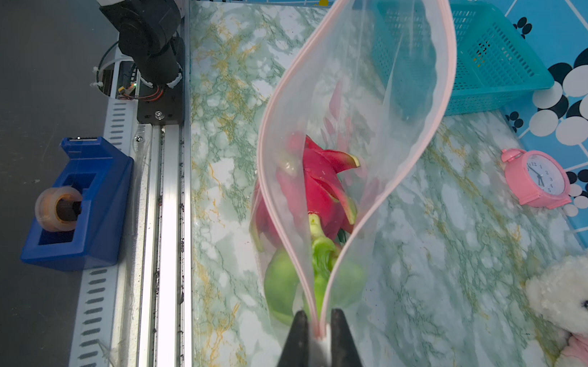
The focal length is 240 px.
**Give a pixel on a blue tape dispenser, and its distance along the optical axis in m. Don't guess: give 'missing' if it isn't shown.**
(x=77, y=204), 0.309 m

